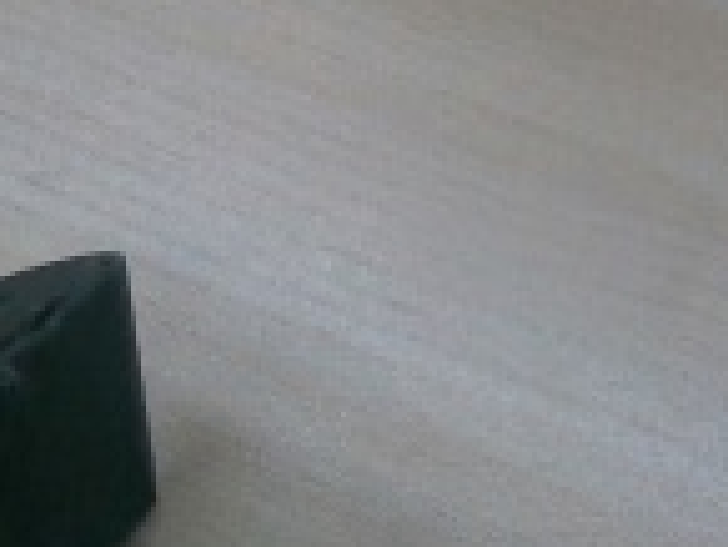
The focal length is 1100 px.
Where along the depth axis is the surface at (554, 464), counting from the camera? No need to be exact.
4 in
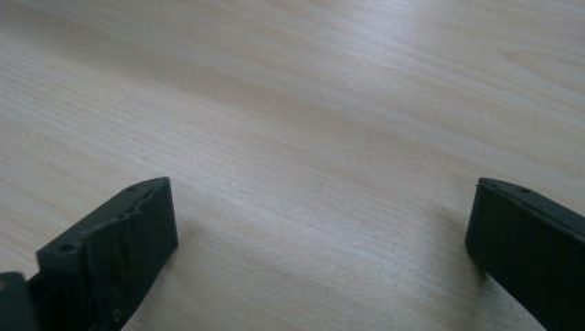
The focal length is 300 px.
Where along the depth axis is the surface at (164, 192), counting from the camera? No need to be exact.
3 in
